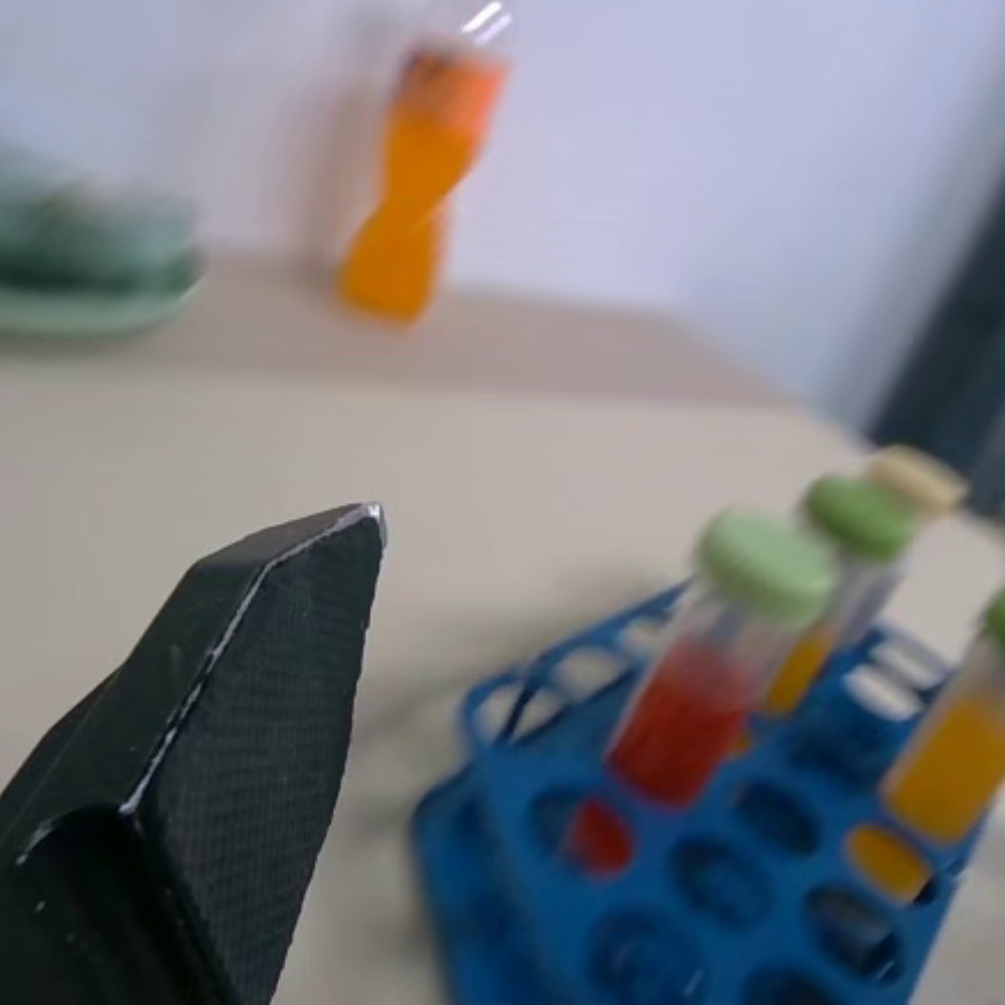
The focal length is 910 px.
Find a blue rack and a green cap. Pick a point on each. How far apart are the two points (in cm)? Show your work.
Blue rack: pixel (739, 902), depth ≈ 22.0 cm
Green cap: pixel (764, 566), depth ≈ 21.3 cm
Difference across the image ≈ 8.4 cm
Depth difference = 22.0 - 21.3 = 0.7 cm
Distance = √(difference across the image² + depth difference²) = √(8.4² + 0.7²) = 8.4 cm
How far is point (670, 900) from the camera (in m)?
0.21
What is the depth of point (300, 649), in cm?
7.8
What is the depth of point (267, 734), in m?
0.07
